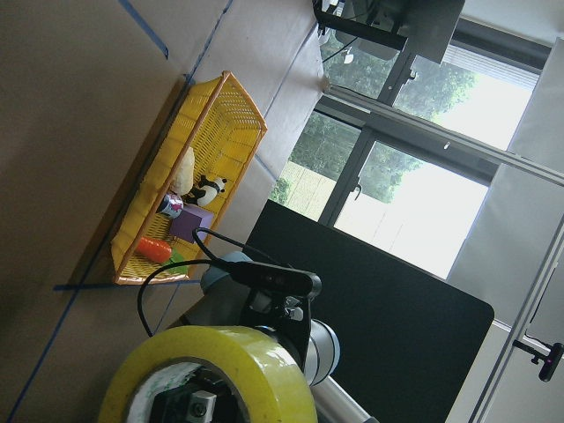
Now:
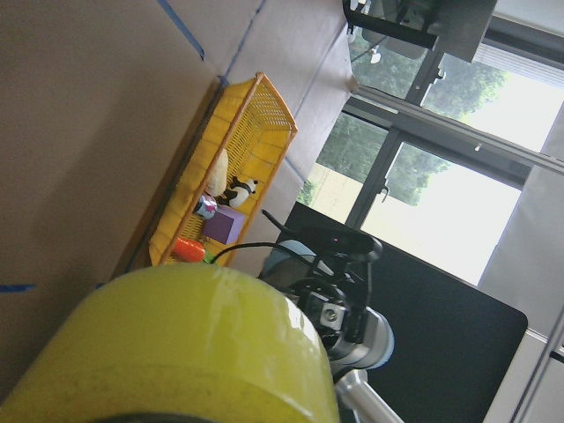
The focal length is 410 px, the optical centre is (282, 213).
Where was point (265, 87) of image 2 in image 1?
[232, 86]
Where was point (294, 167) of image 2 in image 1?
[266, 166]
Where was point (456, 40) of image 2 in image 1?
[426, 41]
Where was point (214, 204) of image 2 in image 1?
[180, 202]
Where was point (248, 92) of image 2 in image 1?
[215, 90]
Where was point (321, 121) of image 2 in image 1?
[292, 119]
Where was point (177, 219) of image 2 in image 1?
[141, 219]
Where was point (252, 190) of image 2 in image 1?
[221, 189]
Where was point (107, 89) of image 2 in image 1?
[64, 87]
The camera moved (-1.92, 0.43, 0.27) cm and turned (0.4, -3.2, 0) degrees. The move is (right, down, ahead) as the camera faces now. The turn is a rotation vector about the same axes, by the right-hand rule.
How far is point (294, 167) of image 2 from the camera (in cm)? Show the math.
Match in image 1: (266, 166)
Lens distortion: small
With the camera's turn undone = (266, 166) rotated by (-0.4, 3.2, 0) degrees = (289, 169)
Disparity in x = 289 - 294 = -5 px, too small to triangulate
Depth ~ 132.3 cm
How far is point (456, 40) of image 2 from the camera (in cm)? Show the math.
Match in image 1: (426, 41)
Lens distortion: small
With the camera's turn undone = (426, 41) rotated by (-0.4, 3.2, 0) degrees = (452, 41)
Disparity in x = 452 - 456 = -4 px, too small to triangulate
Depth ~ 129.0 cm
